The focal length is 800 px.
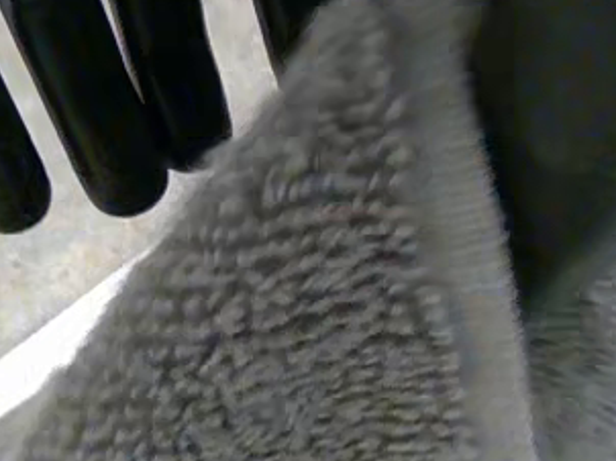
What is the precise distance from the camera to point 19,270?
22.45 inches

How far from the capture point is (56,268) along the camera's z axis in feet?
1.916

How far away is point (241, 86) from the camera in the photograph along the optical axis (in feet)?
2.200

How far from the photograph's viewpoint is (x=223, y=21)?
0.664m

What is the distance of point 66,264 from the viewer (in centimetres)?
58.9

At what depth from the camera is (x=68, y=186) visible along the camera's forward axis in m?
0.591

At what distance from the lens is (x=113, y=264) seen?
0.607 metres
